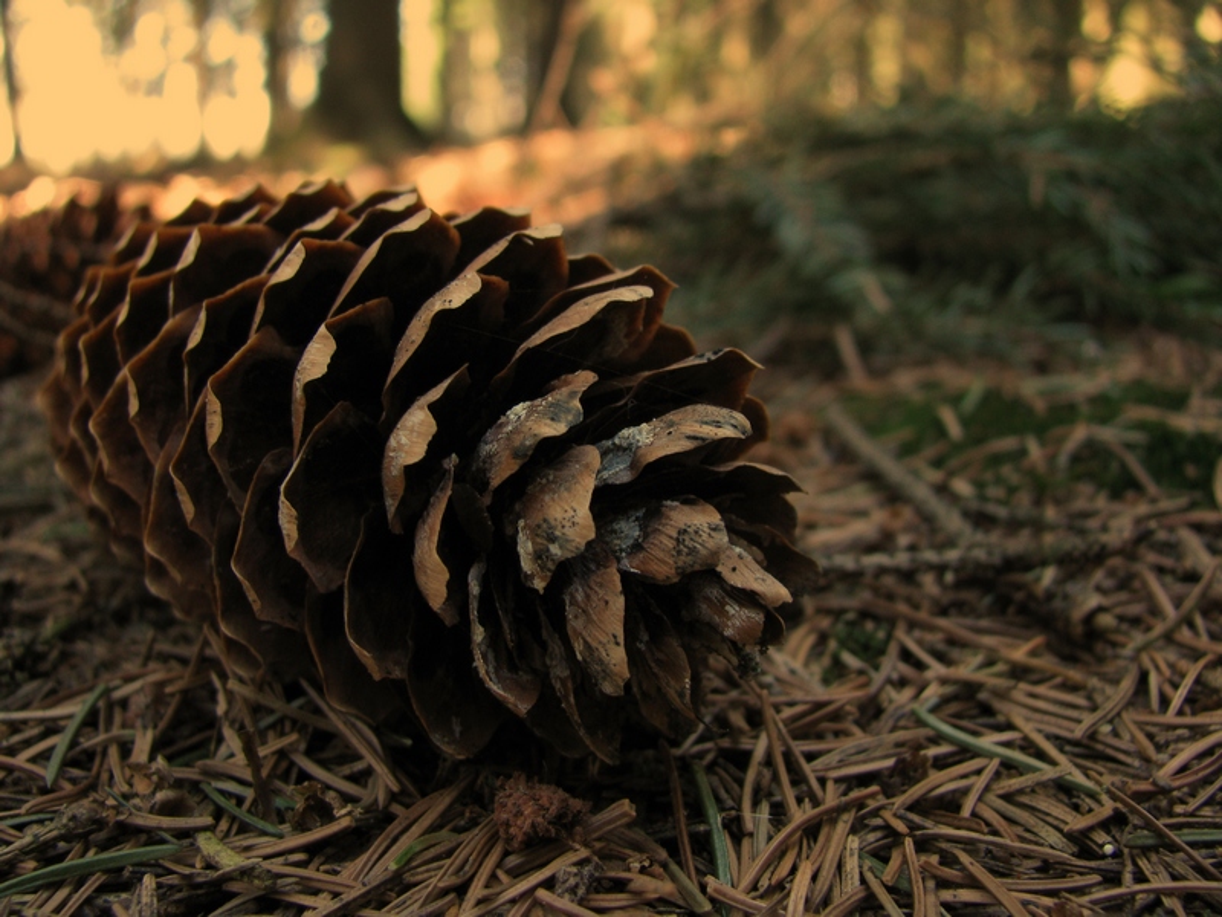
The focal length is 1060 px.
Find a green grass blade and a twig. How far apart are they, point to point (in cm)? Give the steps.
Green grass blade: pixel (998, 751), depth ≈ 10.3 cm
Twig: pixel (984, 555), depth ≈ 12.6 cm
Difference across the image ≈ 1.8 cm
Depth difference = 12.6 − 10.3 = 2.3 cm
Distance = √(difference across the image² + depth difference²) = √(1.8² + 2.3²) = 2.9 cm
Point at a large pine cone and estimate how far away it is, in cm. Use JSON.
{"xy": [428, 463], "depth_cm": 9.6}
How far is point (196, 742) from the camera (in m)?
0.105
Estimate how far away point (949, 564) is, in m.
0.126
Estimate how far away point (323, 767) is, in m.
0.101
